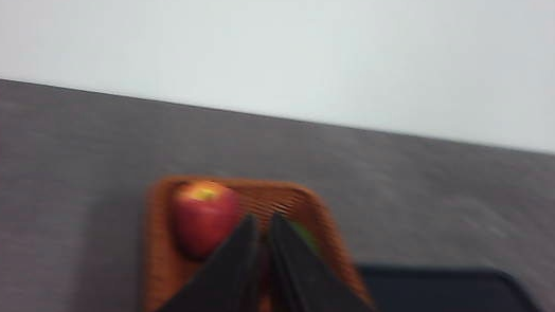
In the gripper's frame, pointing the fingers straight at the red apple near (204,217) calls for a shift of 58 millimeters to the left and 184 millimeters down.
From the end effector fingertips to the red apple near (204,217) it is 349 millimeters.
